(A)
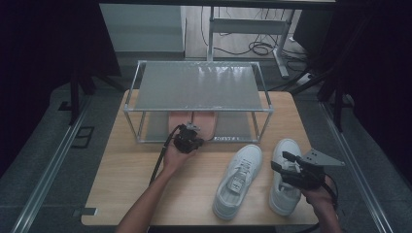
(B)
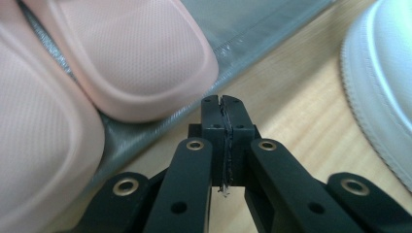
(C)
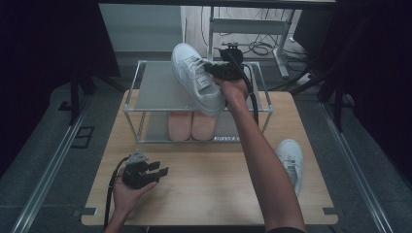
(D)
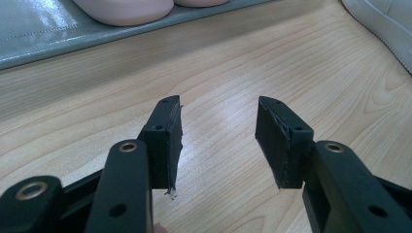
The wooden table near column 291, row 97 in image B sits 17 centimetres from the camera.
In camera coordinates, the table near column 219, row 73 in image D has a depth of 21 centimetres.
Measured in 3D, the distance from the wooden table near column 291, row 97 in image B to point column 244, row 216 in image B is 10 centimetres.
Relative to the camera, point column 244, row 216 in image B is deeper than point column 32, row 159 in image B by 3 centimetres.
